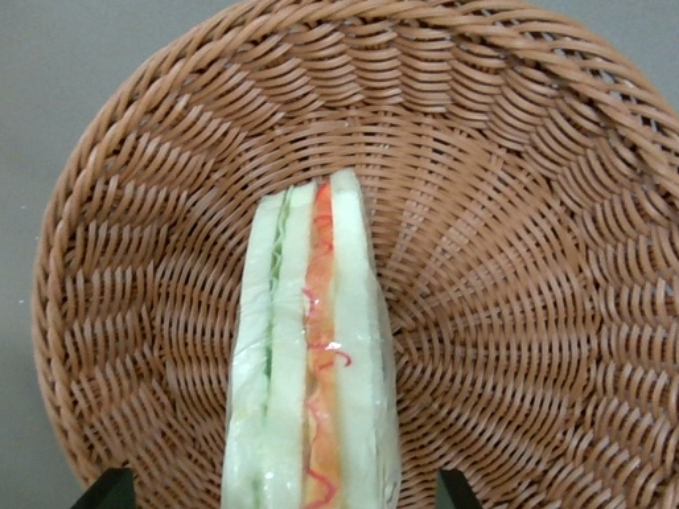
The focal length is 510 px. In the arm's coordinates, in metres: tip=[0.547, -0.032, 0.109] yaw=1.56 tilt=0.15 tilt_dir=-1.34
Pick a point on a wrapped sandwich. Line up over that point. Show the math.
Wrapped sandwich: at (309, 401)
Spot straight below the gripper: (289, 477)
Gap right in the image ≈ 0.006 m
Gap up in the image ≈ 0.024 m
Image right, in the arm's axes = (cos(yaw), sin(yaw)) = (cos(1.56), sin(1.56)) = (0.011, 1.000)
Image up, in the arm's axes = (-sin(yaw), cos(yaw)) = (-1.000, 0.011)
Move = gap right × image right + gap up × image up = 0.006 × (0.011, 1.000) + 0.024 × (-1.000, 0.011) = (-0.024, 0.006) m
Goal = tip + move = (0.547, -0.032) + (-0.024, 0.006) = (0.523, -0.026) m
Distance to move = √((-0.024)² + 0.006²) = 0.025 m
Lined up before moving (within 0.02 m)? 0.025 ≥ 0.02, so no
